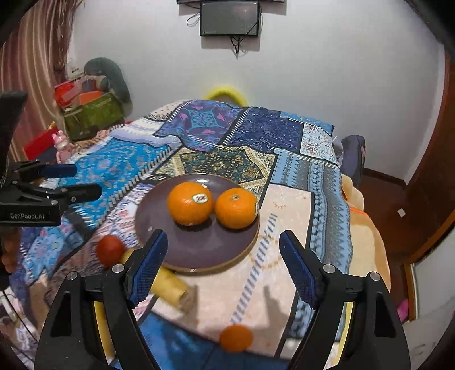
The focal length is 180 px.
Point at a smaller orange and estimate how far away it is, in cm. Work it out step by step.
Pixel: (235, 208)
Edges: (214, 208), (257, 208)
Apparent span = 257 - 214 = 43 px
True span ≈ 6.2 cm
Distance from the camera = focal length × true span / apparent span = 180 × 6.2 / 43 = 26.0 cm
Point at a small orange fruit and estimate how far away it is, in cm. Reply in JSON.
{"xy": [235, 337], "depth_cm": 13.3}
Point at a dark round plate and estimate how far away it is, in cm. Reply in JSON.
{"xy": [159, 224], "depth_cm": 26.1}
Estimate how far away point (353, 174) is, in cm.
103.8
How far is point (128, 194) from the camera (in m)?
0.311
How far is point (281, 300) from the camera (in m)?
0.185
